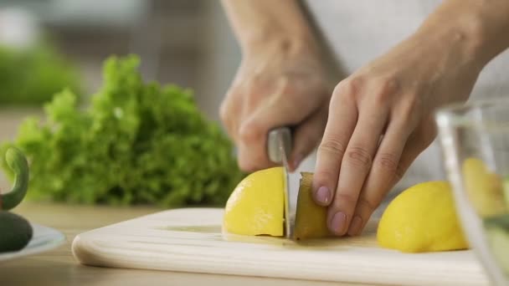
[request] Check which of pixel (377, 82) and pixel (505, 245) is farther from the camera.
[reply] pixel (377, 82)
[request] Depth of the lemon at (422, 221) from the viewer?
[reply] 76.9 centimeters
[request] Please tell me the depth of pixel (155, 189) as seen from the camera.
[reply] 109.4 centimeters
